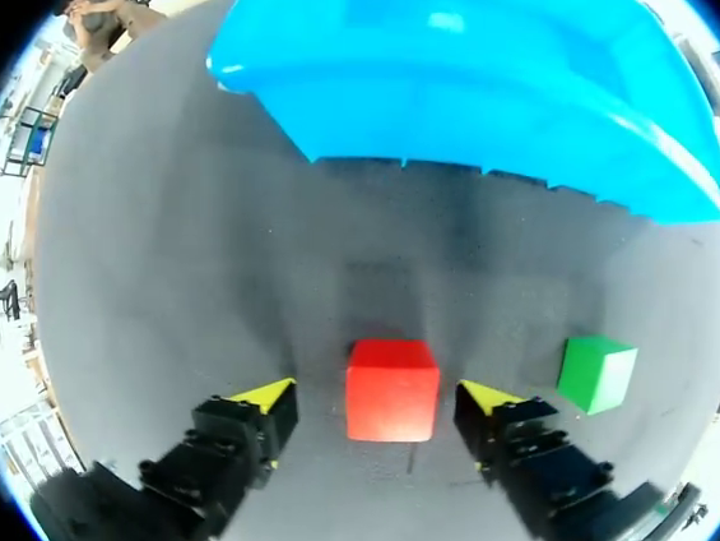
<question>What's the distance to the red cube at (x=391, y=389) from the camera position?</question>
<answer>7.8 centimeters.</answer>
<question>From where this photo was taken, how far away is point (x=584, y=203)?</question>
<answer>9.5 centimeters.</answer>
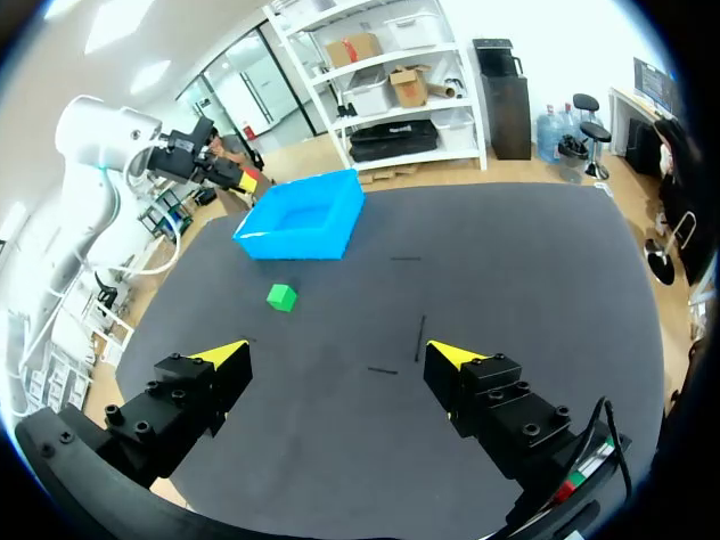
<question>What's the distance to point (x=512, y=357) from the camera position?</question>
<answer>21.0 centimeters.</answer>
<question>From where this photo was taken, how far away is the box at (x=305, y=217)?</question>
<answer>50.7 centimeters.</answer>
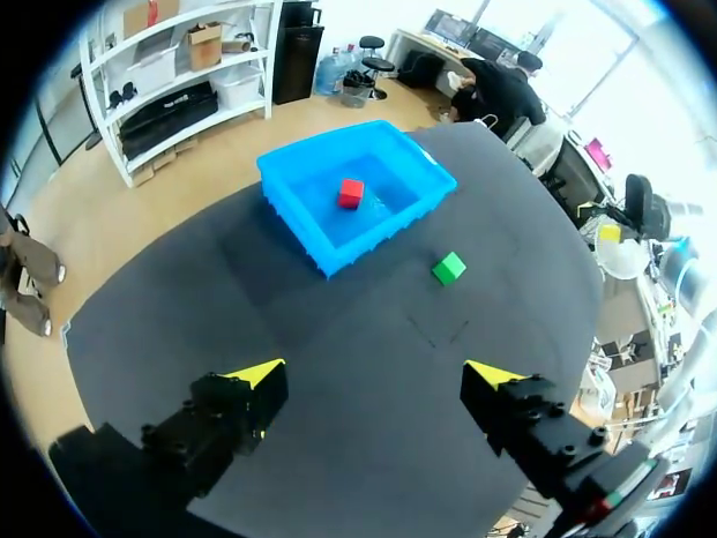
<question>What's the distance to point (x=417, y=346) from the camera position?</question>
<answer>27.9 centimeters.</answer>
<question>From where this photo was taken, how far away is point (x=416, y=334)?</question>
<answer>28.6 centimeters.</answer>
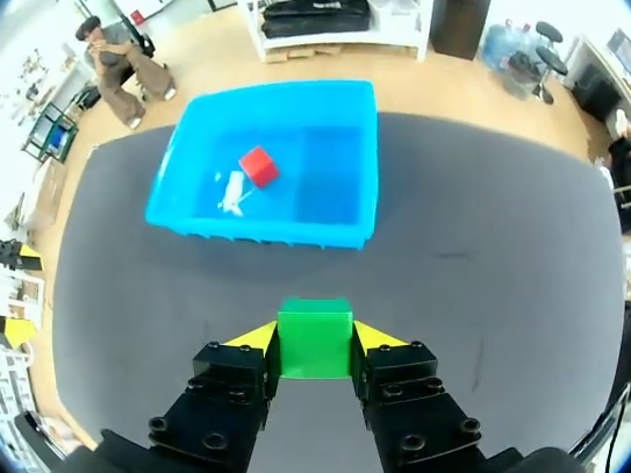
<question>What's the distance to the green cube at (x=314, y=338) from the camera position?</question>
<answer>10.3 centimeters.</answer>
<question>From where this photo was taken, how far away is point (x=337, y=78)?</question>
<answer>124.6 centimeters.</answer>
